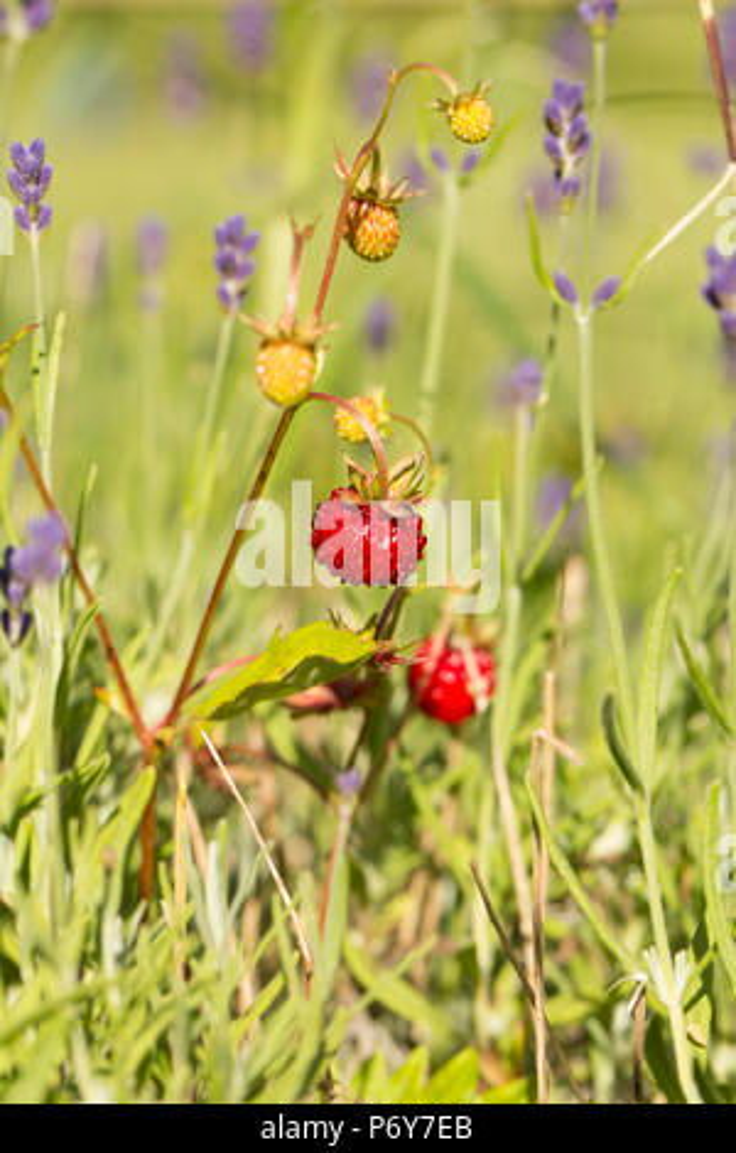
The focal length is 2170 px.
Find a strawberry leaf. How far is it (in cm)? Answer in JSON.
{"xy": [283, 670], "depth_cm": 26.0}
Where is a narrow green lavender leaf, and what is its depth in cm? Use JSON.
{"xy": [653, 680], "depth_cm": 26.3}
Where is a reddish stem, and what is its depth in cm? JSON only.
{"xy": [226, 567], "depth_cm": 25.9}
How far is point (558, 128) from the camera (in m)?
0.276
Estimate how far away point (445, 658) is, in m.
0.316
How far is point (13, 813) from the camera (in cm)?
26.5
